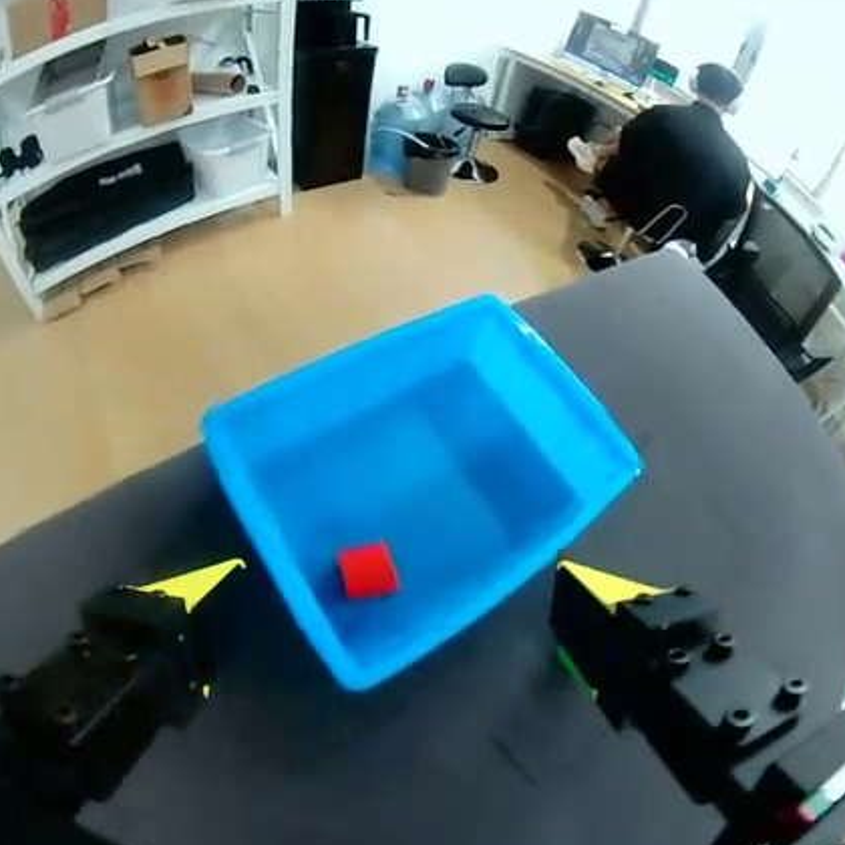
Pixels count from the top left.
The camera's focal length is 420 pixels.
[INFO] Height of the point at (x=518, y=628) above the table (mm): 0
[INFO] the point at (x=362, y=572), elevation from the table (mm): 37
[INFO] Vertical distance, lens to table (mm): 276
